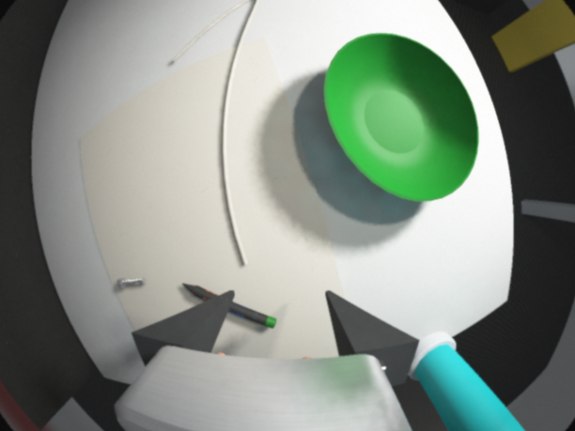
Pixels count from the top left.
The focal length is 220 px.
**Give me the range from the camera to the marker near (235, 307).
1. 15 cm 2. 23 cm**
2

**What distance separates the point at (295, 105) from the camera?
1. 22 cm 2. 7 cm 3. 12 cm 4. 38 cm**
1

**Who's farther from the camera here, the bolt near (124, 282) or the point at (410, 180)?
1. the bolt near (124, 282) 2. the point at (410, 180)**
1

